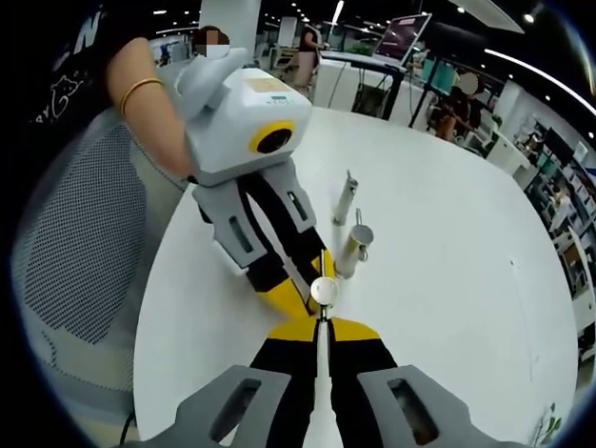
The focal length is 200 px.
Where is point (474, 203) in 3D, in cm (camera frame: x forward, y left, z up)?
(31.4, -38.2, 4.8)

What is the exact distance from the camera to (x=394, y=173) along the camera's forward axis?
1.071 feet

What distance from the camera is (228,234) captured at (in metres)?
0.12

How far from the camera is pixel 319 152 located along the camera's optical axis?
0.34 metres

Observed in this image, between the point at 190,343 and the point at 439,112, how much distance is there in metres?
2.53

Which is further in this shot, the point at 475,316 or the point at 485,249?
the point at 485,249

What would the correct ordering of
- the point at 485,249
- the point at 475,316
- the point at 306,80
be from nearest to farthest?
the point at 475,316
the point at 485,249
the point at 306,80

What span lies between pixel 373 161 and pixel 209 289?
331mm

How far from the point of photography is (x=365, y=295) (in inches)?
7.34

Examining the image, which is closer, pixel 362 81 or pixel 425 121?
pixel 362 81

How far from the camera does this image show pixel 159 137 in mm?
123

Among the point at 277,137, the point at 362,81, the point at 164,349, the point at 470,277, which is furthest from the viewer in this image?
the point at 362,81

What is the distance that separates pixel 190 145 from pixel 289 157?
0.273 ft

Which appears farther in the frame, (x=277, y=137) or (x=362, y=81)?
(x=362, y=81)

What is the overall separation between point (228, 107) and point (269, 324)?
16.7 centimetres

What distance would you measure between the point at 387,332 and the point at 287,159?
7.23 inches

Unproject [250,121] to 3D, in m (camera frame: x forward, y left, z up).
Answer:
(0.086, 0.023, 0.049)

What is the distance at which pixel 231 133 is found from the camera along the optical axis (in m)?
0.09

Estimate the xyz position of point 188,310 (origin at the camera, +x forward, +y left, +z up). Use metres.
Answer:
(0.161, 0.106, -0.081)

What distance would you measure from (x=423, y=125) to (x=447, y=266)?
228.9 cm

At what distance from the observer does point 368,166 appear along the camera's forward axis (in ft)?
1.08

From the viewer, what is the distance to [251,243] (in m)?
0.13

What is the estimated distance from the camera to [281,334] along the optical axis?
0.281 feet
